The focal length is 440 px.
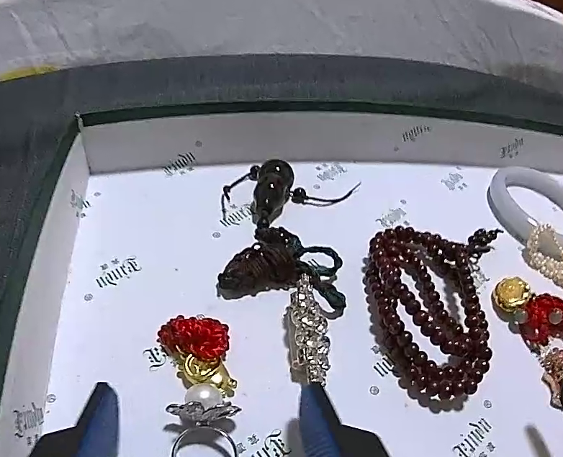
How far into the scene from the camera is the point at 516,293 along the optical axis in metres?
0.166

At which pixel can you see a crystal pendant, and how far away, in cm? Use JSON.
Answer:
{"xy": [309, 338], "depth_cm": 14.6}

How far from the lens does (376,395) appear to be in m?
0.135

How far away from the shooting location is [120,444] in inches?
4.40

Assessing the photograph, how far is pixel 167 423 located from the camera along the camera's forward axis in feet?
0.394

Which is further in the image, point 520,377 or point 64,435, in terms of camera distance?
point 520,377

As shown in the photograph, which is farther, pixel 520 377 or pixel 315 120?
pixel 315 120

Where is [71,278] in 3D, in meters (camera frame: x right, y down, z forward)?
(-0.081, 0.018, 0.158)

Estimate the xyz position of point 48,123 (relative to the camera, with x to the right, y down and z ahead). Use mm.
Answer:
(-157, -77, 271)

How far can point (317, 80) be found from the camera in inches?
13.54

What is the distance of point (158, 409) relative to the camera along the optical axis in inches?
4.84

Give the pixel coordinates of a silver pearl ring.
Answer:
[204, 446]

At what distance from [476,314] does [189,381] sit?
10.8cm

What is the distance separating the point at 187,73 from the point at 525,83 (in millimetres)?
378

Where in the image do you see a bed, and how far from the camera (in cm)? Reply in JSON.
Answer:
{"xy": [138, 0], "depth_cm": 36.5}

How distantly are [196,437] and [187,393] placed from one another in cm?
1.4

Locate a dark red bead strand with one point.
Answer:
(426, 309)

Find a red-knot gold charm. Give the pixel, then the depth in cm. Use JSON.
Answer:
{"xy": [196, 345], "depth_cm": 13.3}

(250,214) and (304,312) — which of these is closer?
(304,312)

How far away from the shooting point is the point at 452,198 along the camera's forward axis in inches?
8.68

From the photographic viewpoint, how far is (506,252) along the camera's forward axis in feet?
0.638

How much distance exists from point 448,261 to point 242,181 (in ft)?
0.333

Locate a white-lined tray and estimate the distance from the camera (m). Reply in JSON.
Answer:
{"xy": [95, 281], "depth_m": 0.158}
